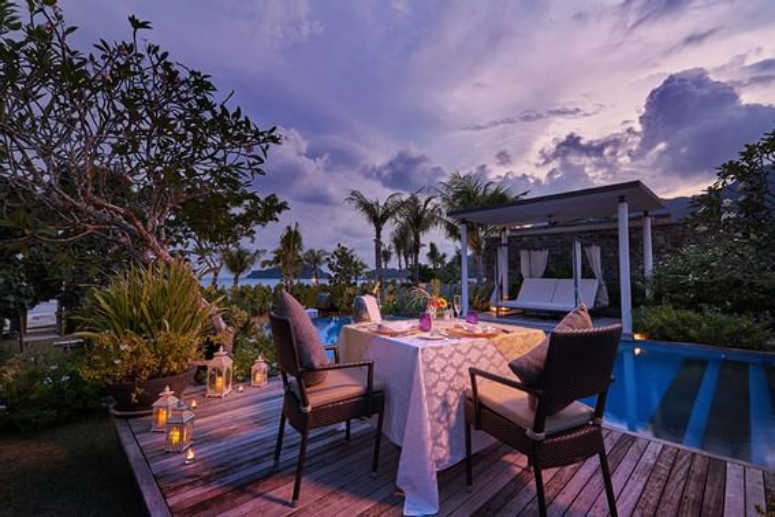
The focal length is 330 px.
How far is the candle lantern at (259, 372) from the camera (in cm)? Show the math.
Edges: (259, 355), (259, 387)
True size: about 35.6 cm
Size in pixels = 387 - 355 = 32 px
Distance = focal length * true size / size in pixels = 330 * 35.6 / 32 = 367.1 cm
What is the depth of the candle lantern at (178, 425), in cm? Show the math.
Edges: (181, 403), (177, 452)
True size: about 34.0 cm
Size in pixels = sqrt((181 - 177)^2 + (452 - 403)^2) = 49 px
Distance = focal length * true size / size in pixels = 330 * 34.0 / 49 = 229.0 cm
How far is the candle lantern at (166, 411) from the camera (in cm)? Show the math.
Edges: (173, 390), (152, 431)
True size: about 35.0 cm
Size in pixels = sqrt((173 - 152)^2 + (431 - 390)^2) = 46 px
Distance = focal length * true size / size in pixels = 330 * 35.0 / 46 = 251.1 cm
